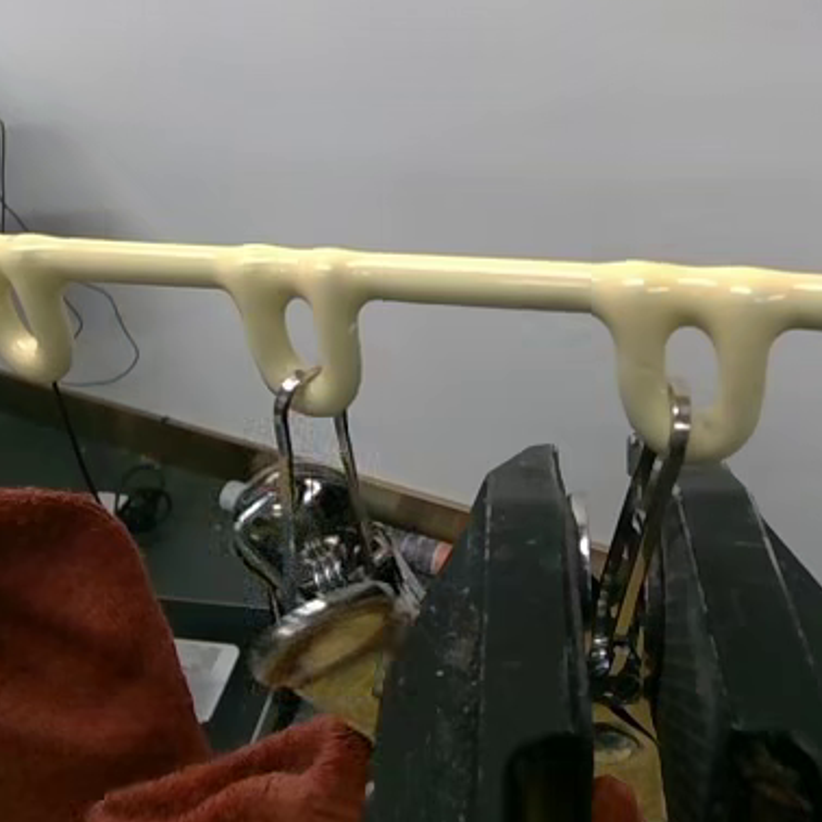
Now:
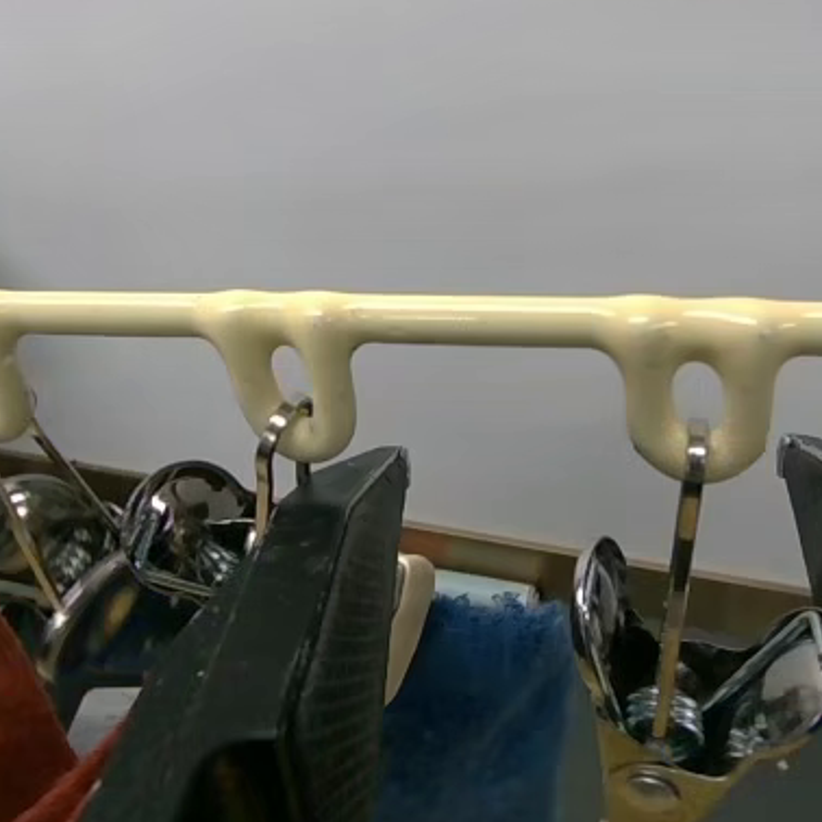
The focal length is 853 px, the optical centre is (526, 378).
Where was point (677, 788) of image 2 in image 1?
moved
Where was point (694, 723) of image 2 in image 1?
moved
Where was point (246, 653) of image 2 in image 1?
on the gripper
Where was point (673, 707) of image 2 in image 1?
moved
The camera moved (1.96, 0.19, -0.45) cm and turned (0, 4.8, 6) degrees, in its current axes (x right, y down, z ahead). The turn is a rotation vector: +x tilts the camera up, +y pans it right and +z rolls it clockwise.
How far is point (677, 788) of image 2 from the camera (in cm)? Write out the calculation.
Match in image 1: it moved, so can't triangulate
Estimated depth ≈ 9.7 cm
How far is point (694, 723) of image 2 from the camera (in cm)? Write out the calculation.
Match in image 1: it moved, so can't triangulate
Estimated depth ≈ 9.7 cm
